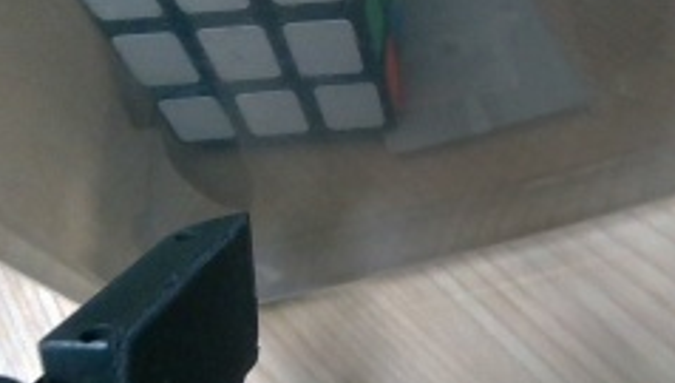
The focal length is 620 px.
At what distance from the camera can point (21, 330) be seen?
15.0 cm

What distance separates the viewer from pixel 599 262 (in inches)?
4.92

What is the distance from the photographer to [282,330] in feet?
0.440

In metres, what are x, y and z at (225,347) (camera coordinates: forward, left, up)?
(0.086, 0.015, -0.021)

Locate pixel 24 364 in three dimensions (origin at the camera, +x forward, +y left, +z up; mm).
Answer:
(144, 67, -38)

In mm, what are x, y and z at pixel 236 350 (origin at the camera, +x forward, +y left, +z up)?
(89, 14, -23)

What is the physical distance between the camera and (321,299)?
0.136 metres

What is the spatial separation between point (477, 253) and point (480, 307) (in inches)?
0.52

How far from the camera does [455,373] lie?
0.119m

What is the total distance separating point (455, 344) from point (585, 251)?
0.036m

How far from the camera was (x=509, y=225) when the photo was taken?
0.132m

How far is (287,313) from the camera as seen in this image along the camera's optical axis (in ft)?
0.447

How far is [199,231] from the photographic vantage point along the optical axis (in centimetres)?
9.6

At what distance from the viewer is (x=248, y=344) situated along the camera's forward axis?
93 mm

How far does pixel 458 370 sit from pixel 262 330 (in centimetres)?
4.3
